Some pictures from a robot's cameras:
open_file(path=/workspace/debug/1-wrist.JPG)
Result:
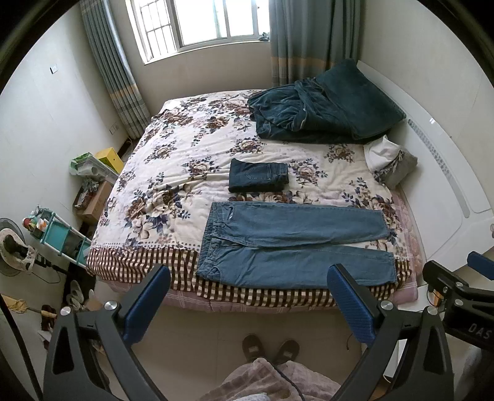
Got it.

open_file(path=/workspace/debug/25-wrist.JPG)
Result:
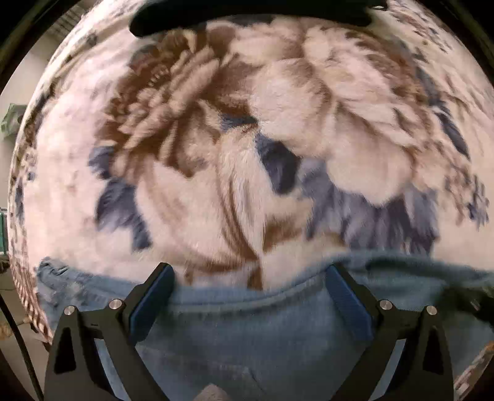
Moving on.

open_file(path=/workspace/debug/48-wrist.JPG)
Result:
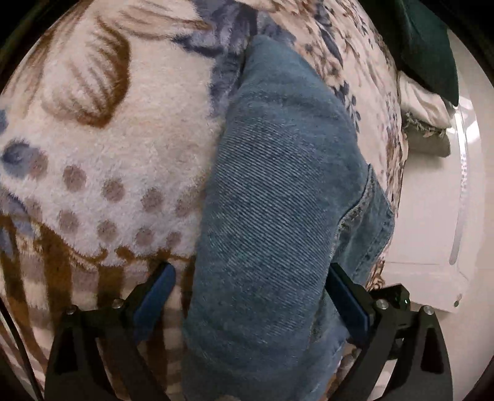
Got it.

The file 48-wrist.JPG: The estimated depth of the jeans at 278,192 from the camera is 7.5 cm.
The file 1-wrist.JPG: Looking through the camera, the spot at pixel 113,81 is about 135.7 cm away.
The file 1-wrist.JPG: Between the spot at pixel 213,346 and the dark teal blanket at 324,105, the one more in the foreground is the spot at pixel 213,346.
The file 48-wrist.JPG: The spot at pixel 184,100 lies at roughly 7.7 cm from the camera.
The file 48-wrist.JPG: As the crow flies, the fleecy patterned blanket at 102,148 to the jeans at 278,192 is 7.7 cm.
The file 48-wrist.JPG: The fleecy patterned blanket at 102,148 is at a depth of 5.9 cm.
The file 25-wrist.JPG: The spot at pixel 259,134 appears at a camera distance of 12.1 cm.
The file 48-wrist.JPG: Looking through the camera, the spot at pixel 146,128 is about 7.0 cm away.
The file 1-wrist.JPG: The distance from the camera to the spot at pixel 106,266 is 75.0 cm.
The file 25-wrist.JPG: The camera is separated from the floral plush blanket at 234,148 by 12.2 cm.
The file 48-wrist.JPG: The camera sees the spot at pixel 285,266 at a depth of 7.3 cm.
